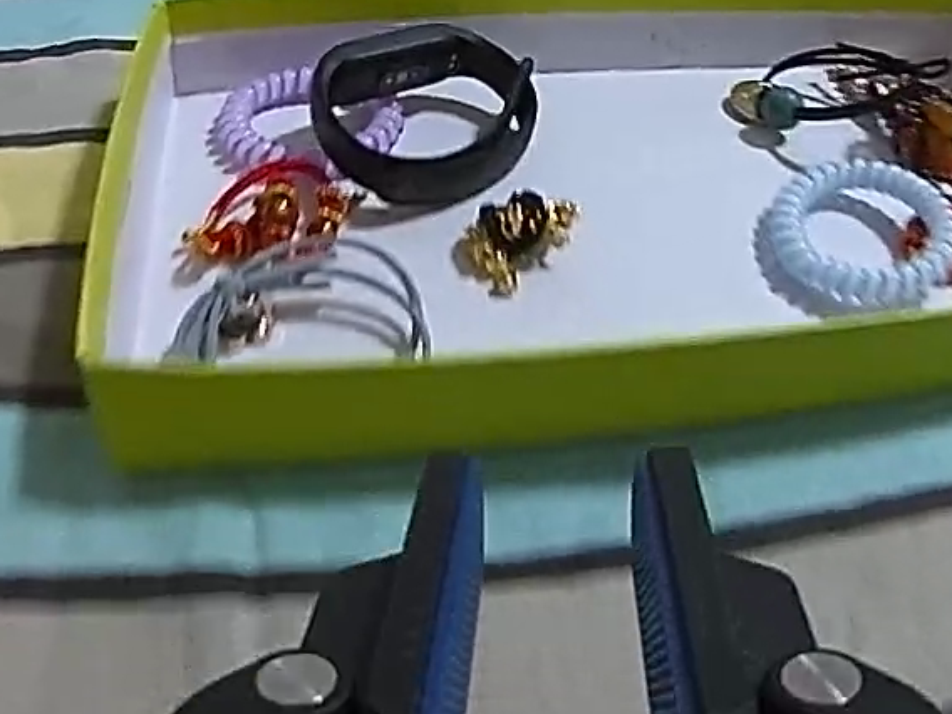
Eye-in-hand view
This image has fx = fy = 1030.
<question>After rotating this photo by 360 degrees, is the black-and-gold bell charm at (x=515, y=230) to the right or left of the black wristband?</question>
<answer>right</answer>
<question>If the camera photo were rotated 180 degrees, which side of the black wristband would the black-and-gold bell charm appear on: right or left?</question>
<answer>left</answer>
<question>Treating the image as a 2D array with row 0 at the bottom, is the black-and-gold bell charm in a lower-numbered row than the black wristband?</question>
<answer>yes</answer>
